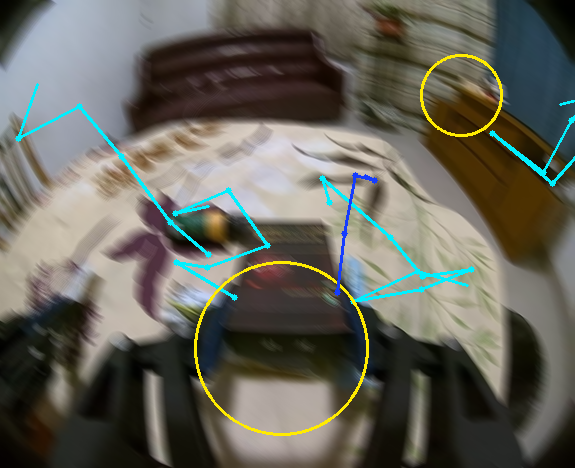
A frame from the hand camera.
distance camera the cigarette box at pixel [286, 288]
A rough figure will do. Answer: Around 10 cm
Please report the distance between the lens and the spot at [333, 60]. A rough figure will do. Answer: Around 187 cm
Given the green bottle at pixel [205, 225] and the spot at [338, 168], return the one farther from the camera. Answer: The spot at [338, 168]
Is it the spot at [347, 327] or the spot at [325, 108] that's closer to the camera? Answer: The spot at [347, 327]
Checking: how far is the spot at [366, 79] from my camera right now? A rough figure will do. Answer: Around 181 cm
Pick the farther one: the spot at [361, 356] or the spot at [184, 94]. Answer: The spot at [184, 94]
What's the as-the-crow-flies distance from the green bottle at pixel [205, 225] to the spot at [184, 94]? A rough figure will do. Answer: Around 208 cm
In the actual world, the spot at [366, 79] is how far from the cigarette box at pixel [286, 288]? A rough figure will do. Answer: Around 249 cm
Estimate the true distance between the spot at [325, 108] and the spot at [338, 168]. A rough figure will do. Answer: Around 177 cm
